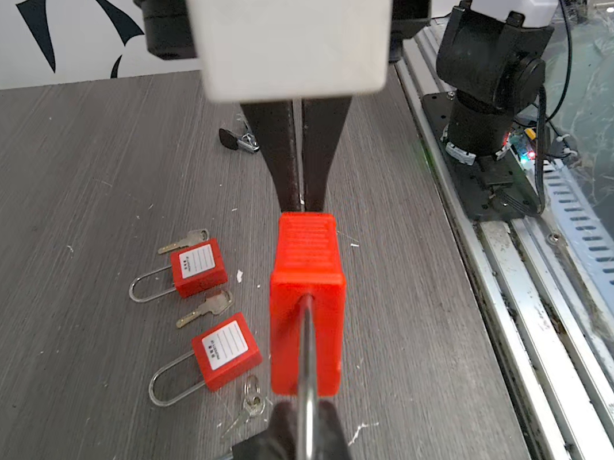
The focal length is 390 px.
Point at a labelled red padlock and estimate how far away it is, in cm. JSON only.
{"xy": [307, 271], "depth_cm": 10.5}
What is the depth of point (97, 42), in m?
0.661
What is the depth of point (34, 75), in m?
0.699
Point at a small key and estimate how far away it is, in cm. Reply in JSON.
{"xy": [196, 235], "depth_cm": 40.2}
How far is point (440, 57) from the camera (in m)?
0.370
